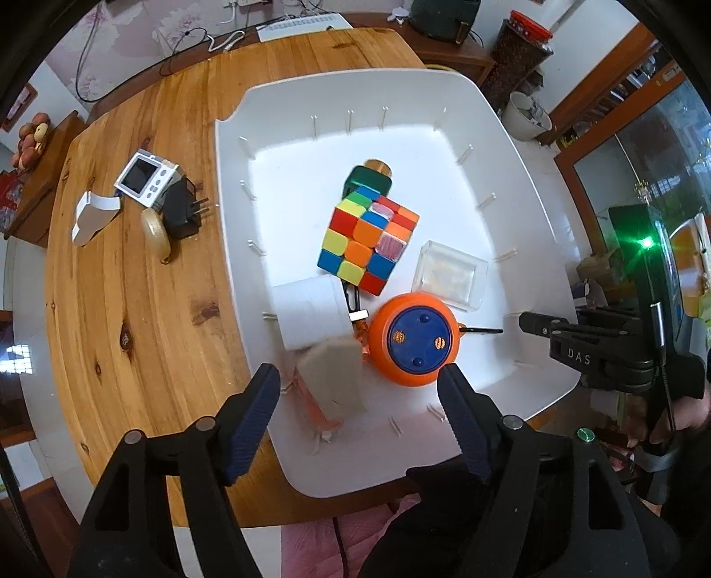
Is the gold cap @ (x=380, y=167) nearer the camera than the colour cube @ (x=366, y=240), or is it the reverse?
A: the gold cap
B: the colour cube
B
I want to know how far the wooden table @ (x=147, y=311) is from the camera.
A: 8.7 inches
B: 5.0 inches
A
If I drew a straight line from the black plug adapter @ (x=184, y=211) to the white block @ (x=308, y=311), how long would it be?
A: 10.2 inches
B: 6.2 inches
B
